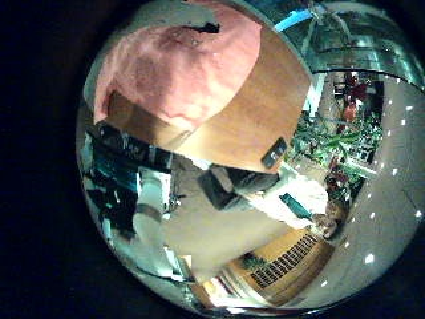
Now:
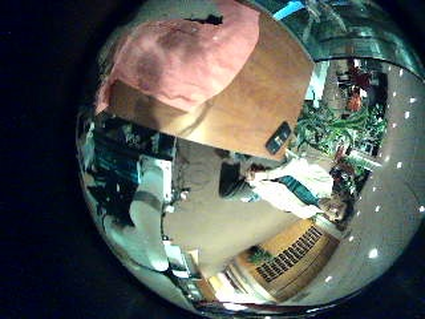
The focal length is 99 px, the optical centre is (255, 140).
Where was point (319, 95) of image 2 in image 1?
[315, 106]
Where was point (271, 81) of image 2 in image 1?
[269, 99]
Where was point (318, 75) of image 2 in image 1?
[315, 87]
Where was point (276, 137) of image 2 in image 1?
[272, 153]
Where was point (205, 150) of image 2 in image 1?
hidden
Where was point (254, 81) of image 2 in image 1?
[253, 100]
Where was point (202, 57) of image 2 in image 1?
[202, 75]
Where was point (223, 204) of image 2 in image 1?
[218, 211]
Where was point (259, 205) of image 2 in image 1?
[253, 213]
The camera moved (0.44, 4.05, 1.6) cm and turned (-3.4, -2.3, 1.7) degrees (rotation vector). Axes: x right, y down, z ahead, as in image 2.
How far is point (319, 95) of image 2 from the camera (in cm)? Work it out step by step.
In image 1: (315, 106)
Lens distortion: too large to triangulate
Estimated depth ≈ 99.7 cm
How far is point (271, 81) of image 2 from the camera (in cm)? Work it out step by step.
In image 1: (269, 99)
Lens distortion: too large to triangulate
Estimated depth ≈ 35.0 cm
